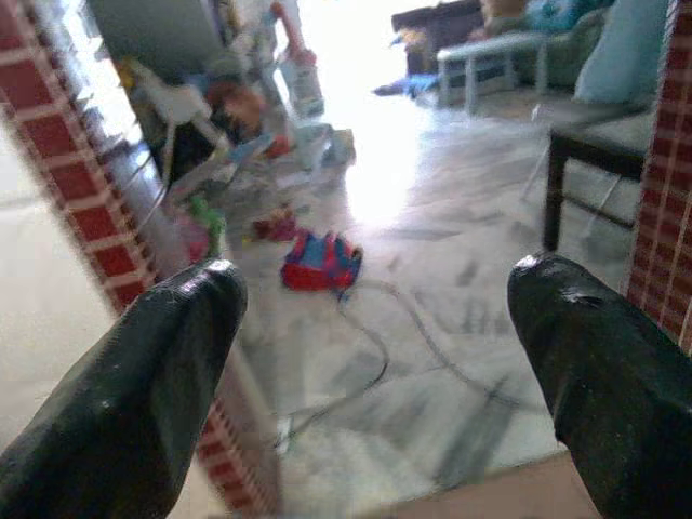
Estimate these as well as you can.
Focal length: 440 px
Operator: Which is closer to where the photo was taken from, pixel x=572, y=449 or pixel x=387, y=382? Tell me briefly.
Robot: Looks like pixel x=572, y=449.
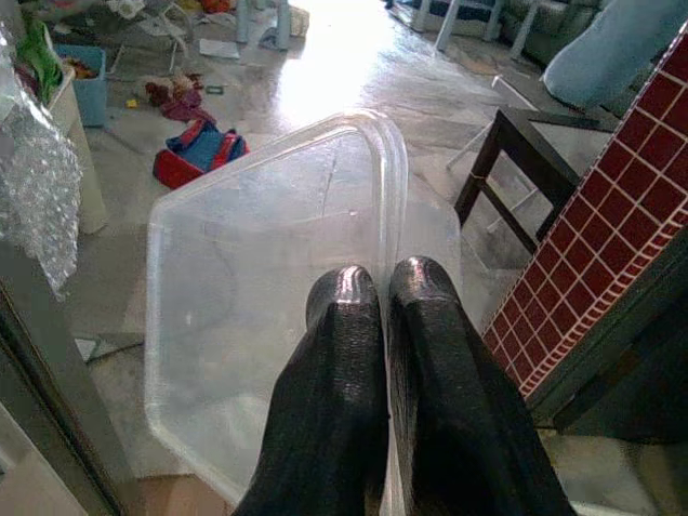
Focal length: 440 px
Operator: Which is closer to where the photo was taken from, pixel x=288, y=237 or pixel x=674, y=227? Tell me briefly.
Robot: Looks like pixel x=288, y=237.
